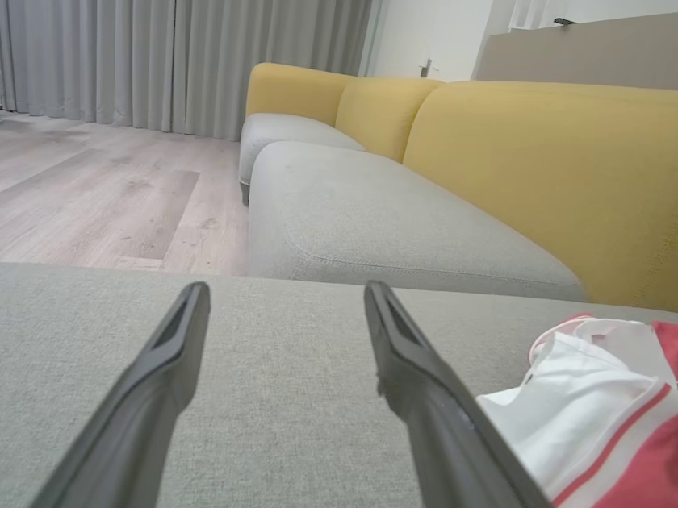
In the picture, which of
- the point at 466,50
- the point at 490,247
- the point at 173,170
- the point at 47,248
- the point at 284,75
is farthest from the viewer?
the point at 284,75

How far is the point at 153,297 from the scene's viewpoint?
1.092 feet

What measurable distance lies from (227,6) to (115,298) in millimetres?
3433

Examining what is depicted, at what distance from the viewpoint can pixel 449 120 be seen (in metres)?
1.382

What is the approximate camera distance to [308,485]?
19.6 cm

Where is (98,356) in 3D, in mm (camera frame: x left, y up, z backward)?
(161, -70, -244)

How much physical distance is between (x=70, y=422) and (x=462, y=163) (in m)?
1.245

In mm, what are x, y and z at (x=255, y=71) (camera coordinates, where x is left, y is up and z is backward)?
(560, 1232, -2618)

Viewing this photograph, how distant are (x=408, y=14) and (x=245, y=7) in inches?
53.09

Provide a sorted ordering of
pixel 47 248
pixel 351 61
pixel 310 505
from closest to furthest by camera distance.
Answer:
pixel 310 505
pixel 47 248
pixel 351 61

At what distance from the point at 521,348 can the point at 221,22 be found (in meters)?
3.491

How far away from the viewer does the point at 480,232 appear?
2.635 ft

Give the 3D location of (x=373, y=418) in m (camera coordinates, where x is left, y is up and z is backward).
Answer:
(-0.021, -0.102, -0.248)

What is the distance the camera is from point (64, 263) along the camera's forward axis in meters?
1.013

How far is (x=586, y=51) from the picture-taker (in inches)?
50.48

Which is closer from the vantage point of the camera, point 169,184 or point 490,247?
point 490,247

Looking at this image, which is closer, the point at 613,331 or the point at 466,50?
the point at 613,331

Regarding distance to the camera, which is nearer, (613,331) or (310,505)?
(310,505)

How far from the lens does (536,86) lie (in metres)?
1.102

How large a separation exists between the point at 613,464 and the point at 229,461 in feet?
0.584

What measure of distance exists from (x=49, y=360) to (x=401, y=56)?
2.749 metres

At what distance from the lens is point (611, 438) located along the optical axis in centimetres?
18.8

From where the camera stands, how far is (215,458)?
0.196 meters
